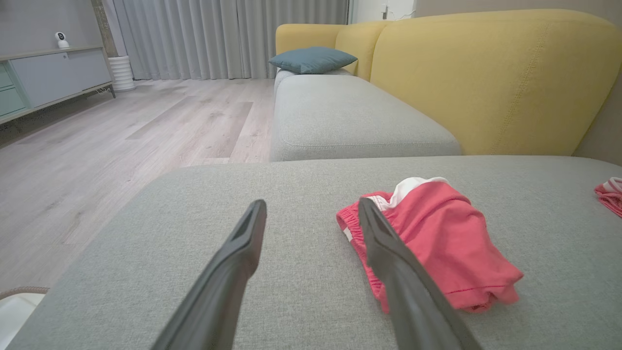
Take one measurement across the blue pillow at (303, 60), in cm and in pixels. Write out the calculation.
Real size: about 63.2 cm
Edges: (269, 60), (355, 60)
Size in the image = 355 - 269 = 86 px
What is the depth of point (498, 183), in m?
0.388
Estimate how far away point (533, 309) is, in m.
0.215
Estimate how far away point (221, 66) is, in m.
3.325
